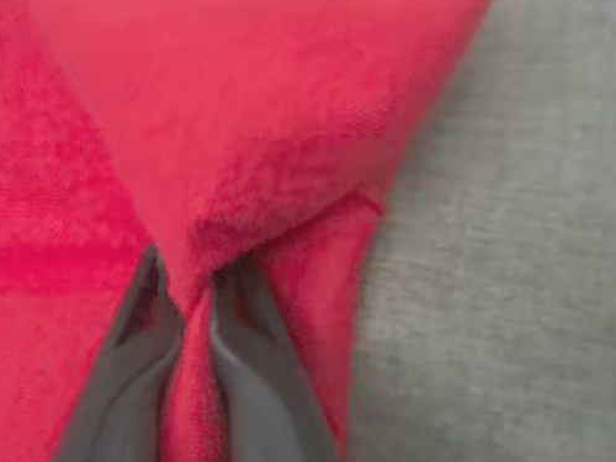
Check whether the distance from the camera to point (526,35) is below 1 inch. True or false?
False.
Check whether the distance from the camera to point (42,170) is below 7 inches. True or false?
True.
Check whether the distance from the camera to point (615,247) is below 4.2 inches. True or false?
True.
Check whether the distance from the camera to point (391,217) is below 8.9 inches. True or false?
True.
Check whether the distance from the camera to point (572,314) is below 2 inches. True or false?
False.
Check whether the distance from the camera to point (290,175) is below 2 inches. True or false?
False.
